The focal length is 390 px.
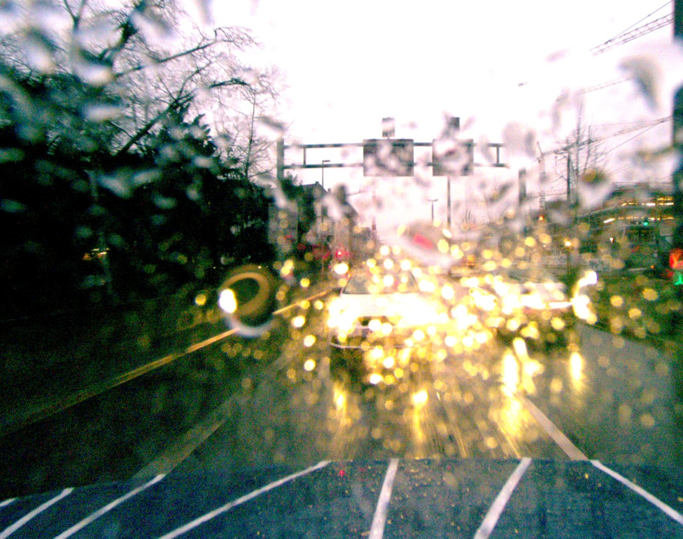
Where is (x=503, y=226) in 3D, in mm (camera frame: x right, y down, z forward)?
(9701, -2572, 21883)

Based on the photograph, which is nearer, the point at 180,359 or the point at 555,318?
the point at 180,359

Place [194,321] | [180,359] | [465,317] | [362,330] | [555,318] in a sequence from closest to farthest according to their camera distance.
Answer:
[362,330], [180,359], [555,318], [194,321], [465,317]

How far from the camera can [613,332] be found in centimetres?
723

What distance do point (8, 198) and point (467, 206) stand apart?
28.6 meters

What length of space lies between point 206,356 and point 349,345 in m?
3.15

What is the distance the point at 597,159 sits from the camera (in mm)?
11625

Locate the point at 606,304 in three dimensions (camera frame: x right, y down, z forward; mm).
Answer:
(8943, 1183, 11957)

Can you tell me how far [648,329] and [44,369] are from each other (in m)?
10.3

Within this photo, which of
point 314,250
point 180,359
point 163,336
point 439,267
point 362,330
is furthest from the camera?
point 439,267

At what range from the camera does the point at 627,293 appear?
14.7 metres

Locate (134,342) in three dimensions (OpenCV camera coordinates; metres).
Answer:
(-3.55, 1.29, 7.52)

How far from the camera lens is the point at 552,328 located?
829 centimetres

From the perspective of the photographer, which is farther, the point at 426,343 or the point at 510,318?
the point at 510,318

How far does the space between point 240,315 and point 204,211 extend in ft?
41.0

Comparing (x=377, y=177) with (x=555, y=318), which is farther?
(x=377, y=177)

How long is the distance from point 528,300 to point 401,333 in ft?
11.7

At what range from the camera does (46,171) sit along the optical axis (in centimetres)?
1076

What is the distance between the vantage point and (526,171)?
16.5 metres

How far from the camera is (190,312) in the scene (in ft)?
30.8

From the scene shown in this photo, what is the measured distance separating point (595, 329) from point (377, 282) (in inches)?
207

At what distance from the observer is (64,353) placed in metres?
6.09

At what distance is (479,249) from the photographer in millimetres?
37290
